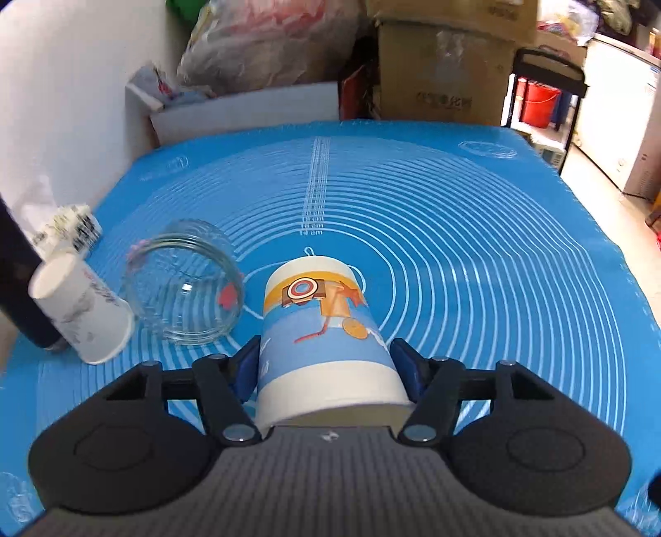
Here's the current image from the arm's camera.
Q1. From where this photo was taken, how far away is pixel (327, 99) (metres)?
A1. Looks like 0.423 metres.

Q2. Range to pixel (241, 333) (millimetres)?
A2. I'd estimate 204 millimetres.

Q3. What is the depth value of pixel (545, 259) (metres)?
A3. Pixel (545, 259) sits about 0.226 metres away.

